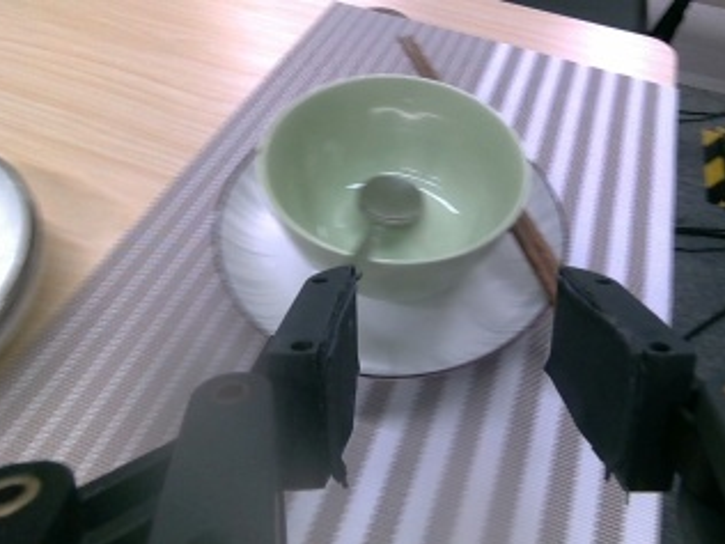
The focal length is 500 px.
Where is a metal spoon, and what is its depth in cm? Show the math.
Pixel: (391, 198)
Opposite edges: (369, 217), (417, 221)
Size in the image = sqrt((417 - 369)^2 + (221 - 217)^2) = 48 px
True size ≈ 2.6 cm
Depth = focal length * true size / size in the image = 500 * 2.6 / 48 = 27.1 cm
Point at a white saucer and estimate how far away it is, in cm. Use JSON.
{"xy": [427, 336], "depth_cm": 23.5}
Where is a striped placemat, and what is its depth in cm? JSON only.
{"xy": [476, 469], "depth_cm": 22.1}
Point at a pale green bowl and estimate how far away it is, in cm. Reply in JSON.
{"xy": [384, 122], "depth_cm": 26.8}
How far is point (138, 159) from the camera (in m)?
0.315
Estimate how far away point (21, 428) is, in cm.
21.8
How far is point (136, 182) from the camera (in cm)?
30.4
